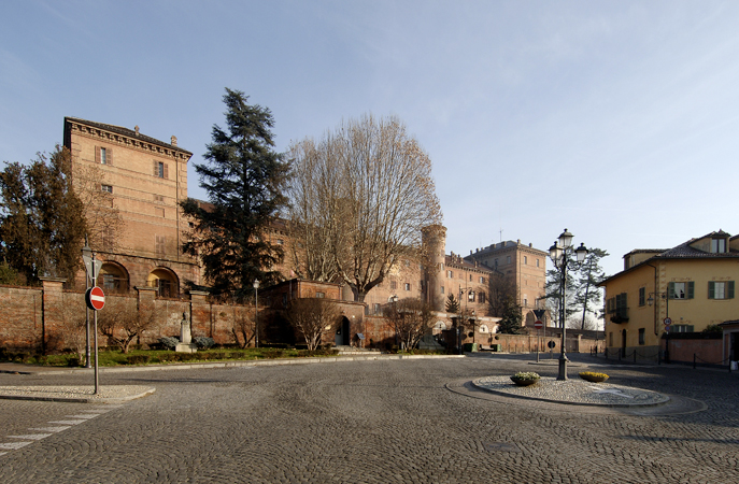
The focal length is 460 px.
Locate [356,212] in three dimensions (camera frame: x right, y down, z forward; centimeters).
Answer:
(-93, -213, 3284)

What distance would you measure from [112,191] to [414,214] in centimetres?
2698

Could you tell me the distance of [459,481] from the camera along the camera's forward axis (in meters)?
5.17

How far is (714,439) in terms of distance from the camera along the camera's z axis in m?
7.39

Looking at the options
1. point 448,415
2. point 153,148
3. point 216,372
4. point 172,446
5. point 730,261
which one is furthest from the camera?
point 153,148

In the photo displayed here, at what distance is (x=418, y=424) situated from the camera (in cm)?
809

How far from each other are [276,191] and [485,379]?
2262cm

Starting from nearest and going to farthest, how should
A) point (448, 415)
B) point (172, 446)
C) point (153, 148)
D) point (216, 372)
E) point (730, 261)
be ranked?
point (172, 446) → point (448, 415) → point (216, 372) → point (730, 261) → point (153, 148)

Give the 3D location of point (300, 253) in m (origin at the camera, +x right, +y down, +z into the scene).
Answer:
(-5.73, 0.94, 37.91)

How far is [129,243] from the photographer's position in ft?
131

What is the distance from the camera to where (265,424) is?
788 cm

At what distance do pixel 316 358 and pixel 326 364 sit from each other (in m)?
1.45

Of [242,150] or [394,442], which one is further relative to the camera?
[242,150]

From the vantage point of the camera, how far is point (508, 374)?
56.8 feet

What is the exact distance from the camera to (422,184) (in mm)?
33156

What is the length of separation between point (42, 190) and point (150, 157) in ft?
56.3

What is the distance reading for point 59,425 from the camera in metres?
7.49

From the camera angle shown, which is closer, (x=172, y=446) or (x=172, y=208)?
(x=172, y=446)

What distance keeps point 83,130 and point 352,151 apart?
24020 mm

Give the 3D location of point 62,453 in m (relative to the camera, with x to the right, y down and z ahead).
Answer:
(-4.02, 2.77, 5.97)

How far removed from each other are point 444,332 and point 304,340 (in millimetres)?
15835

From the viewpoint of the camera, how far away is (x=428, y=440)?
6961 mm

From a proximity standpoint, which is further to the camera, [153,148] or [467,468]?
[153,148]
